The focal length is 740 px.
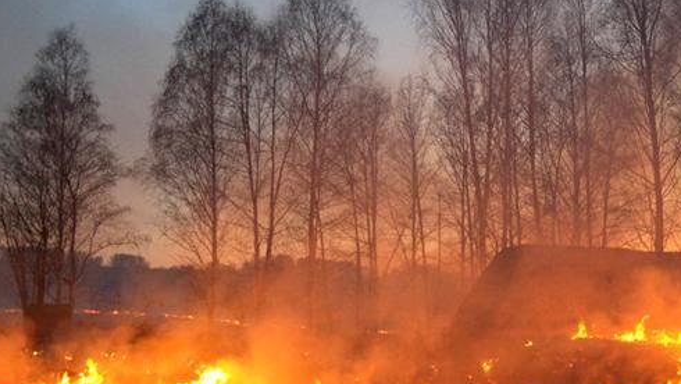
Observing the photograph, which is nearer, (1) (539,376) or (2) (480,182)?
(1) (539,376)

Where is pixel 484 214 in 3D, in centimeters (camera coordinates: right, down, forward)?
(412, 66, 2093)

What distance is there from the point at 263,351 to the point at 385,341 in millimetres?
2110

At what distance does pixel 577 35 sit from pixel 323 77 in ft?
27.0

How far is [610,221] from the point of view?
81.5 ft

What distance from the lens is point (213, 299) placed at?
856 inches

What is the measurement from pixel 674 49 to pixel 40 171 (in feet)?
64.4

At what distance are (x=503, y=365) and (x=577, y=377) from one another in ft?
3.35

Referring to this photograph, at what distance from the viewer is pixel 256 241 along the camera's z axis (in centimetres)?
2171

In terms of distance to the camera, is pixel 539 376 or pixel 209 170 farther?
pixel 209 170

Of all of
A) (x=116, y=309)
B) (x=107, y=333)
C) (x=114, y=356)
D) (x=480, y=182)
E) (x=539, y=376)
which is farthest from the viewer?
(x=116, y=309)

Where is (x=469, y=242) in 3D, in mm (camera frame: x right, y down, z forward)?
(5345, 2106, 30357)

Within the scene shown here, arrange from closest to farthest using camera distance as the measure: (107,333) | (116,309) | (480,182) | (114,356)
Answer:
(114,356) < (107,333) < (480,182) < (116,309)

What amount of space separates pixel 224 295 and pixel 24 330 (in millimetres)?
8092

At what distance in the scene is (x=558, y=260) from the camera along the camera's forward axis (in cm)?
1466

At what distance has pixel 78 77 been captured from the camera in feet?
81.0

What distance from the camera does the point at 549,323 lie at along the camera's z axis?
45.4 feet

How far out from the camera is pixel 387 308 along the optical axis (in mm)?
33189

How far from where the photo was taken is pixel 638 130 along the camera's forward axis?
21.4 m

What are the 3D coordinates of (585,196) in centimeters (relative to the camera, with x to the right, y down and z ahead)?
(843, 16, 2483)

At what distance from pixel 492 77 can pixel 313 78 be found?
5269 millimetres

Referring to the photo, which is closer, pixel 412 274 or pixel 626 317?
pixel 626 317

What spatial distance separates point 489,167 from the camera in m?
20.9
